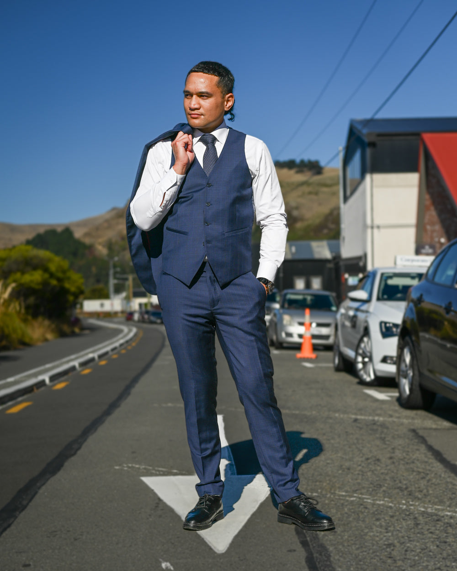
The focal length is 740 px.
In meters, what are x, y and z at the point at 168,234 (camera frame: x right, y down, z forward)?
(-0.27, -0.23, 3.36)

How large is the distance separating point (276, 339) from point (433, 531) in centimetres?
1414

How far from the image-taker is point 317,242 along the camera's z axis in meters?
52.4

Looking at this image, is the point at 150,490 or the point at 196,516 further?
the point at 150,490

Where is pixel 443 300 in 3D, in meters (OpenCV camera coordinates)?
(1.78, 0.13, 6.16)

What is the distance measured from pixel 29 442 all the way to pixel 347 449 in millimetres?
2523

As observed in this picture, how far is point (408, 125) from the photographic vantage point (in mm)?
33719

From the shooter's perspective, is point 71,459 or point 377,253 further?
point 377,253

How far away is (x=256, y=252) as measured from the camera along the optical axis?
105 ft

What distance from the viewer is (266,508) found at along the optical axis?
3844 mm

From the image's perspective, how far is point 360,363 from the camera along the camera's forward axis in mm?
9352

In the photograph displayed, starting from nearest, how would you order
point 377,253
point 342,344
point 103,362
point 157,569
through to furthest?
point 157,569, point 342,344, point 103,362, point 377,253

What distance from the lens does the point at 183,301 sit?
3326 mm

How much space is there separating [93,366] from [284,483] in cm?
1115

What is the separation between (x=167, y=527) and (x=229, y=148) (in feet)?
6.05

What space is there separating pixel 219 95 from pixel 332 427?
3698mm

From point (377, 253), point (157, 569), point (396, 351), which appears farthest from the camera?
point (377, 253)

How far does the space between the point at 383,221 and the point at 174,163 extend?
29665mm

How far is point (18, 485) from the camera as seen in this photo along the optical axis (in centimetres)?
450

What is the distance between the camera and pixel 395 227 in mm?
32062

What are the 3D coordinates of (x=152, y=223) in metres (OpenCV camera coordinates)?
(-0.34, -0.28, 3.31)

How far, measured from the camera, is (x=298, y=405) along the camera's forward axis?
7648 mm

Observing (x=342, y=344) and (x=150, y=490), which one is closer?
(x=150, y=490)
